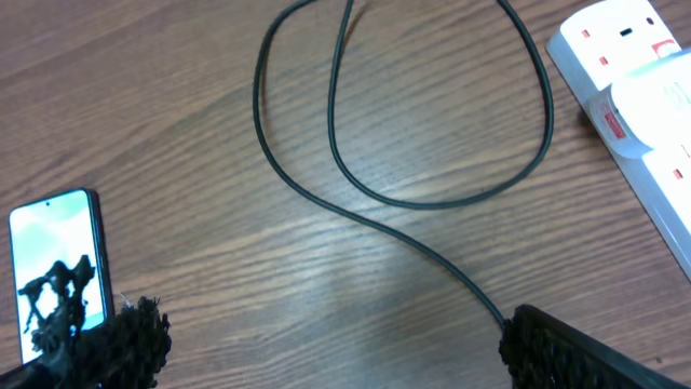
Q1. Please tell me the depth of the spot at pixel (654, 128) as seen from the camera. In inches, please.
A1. Roughly 7.8 inches from the viewpoint.

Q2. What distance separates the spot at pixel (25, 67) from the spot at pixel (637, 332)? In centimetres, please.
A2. I'd say 53.4 centimetres.

